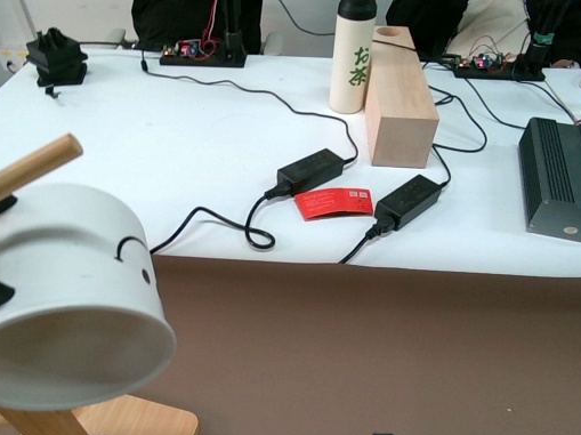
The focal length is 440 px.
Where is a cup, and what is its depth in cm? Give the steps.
Position in the image: (81, 336)
Edges: (55, 408), (93, 189)
Size in the image = sqrt((93 - 55)^2 + (408 - 189)^2) = 222 px
True size ≈ 11.9 cm
Depth = focal length * true size / size in the image = 440 * 11.9 / 222 = 23.6 cm
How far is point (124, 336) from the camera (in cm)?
23.4
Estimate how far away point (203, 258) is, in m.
0.593
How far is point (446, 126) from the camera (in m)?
0.846
